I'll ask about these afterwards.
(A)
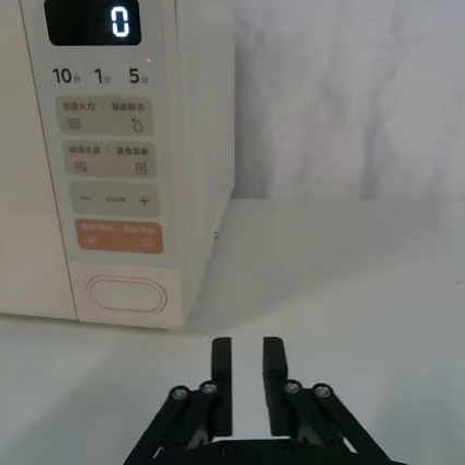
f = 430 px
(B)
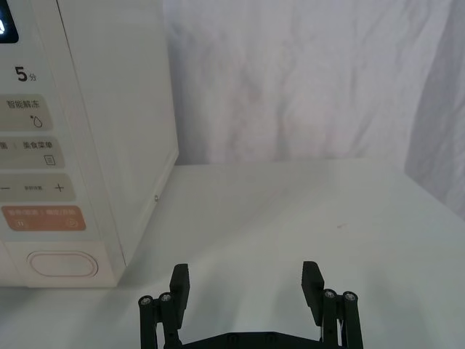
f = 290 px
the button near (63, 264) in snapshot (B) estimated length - 55 mm.
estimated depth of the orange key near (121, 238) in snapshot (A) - 291 mm.
